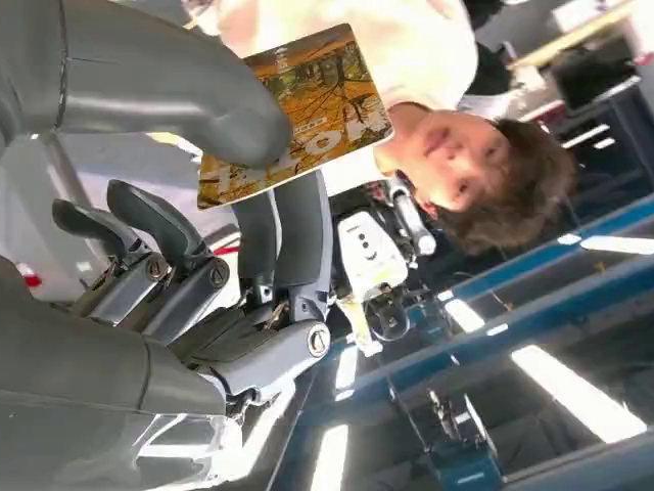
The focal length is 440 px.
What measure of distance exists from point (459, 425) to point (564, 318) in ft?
7.76

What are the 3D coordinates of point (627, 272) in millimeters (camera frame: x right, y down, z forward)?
(2464, 224, 3843)

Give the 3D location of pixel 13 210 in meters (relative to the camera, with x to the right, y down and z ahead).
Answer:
(-0.925, -0.105, 1.223)

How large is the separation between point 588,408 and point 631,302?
1822mm

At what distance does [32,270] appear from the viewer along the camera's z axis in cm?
124.4

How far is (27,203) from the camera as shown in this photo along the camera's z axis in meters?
1.25

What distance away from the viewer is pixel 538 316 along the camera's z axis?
3.89 metres

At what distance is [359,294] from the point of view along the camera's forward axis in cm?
201.4

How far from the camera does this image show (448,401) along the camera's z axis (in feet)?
6.96

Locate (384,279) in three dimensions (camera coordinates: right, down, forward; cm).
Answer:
(25.5, 15.5, 202.9)

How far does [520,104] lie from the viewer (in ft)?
8.65

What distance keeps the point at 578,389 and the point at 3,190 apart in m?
2.99

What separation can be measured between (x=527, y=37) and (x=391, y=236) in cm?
138.6

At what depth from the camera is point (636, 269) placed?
3.83 metres

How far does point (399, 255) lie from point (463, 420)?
782 millimetres

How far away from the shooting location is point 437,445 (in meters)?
2.09

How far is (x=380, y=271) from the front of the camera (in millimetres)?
2005
